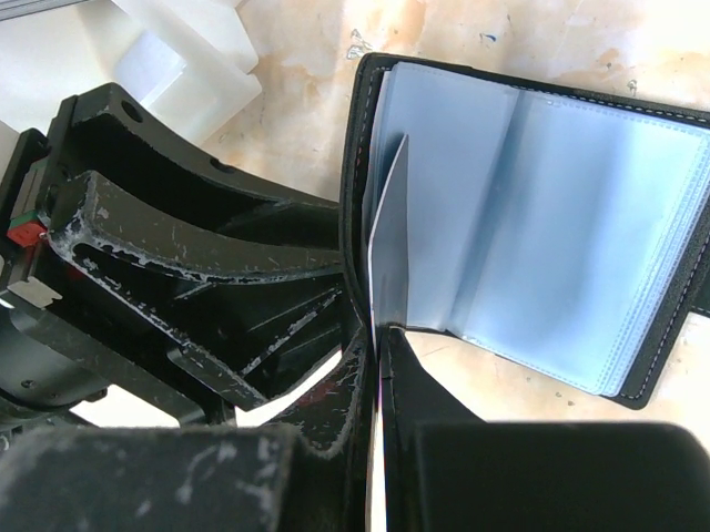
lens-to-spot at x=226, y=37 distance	215 millimetres
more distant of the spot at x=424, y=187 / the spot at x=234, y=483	the spot at x=424, y=187
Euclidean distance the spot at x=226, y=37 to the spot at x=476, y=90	122 millimetres
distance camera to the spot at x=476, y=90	152 millimetres
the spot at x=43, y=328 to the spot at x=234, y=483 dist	113 millimetres
